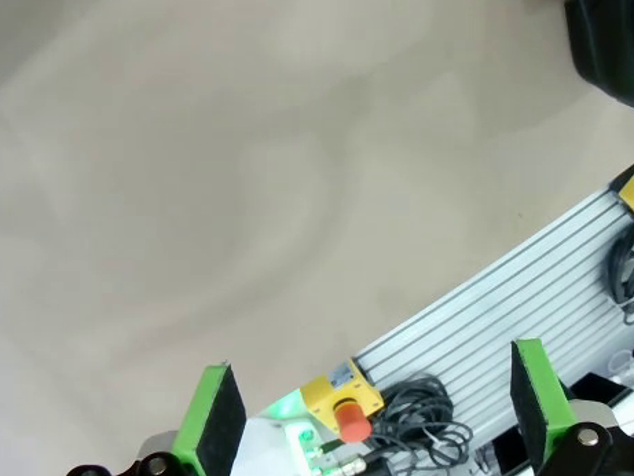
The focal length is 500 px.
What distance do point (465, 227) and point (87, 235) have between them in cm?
27.9

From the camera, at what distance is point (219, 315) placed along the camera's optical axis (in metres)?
0.365

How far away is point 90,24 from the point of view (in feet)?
0.801

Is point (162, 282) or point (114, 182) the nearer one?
point (114, 182)

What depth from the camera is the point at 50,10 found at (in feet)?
0.766

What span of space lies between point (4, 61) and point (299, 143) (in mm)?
193

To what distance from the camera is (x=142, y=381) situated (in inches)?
14.95

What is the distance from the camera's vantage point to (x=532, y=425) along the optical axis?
0.106 meters

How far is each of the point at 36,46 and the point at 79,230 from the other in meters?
0.121

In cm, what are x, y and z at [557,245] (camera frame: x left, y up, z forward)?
(-32.2, -1.2, 61.8)

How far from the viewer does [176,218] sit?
12.53 inches

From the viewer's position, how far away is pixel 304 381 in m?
0.421

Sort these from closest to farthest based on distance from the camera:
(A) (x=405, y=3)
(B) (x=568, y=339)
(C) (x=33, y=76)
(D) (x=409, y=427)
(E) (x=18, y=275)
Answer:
(C) (x=33, y=76), (A) (x=405, y=3), (E) (x=18, y=275), (D) (x=409, y=427), (B) (x=568, y=339)

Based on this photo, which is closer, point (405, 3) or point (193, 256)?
point (405, 3)

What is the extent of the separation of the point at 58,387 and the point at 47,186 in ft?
0.584

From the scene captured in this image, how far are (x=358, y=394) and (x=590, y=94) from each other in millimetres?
415

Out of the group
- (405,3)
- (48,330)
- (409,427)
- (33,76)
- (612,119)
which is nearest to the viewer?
(33,76)

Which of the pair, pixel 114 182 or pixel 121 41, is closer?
pixel 121 41

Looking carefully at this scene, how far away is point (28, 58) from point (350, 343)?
0.320 metres

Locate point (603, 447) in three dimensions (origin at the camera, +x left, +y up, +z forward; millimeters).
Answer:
(-56, -43, 82)

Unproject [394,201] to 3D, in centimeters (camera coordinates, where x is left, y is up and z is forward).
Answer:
(-5.5, 2.6, 35.3)

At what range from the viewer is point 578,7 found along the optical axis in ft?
0.916

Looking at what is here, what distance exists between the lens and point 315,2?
27.0cm
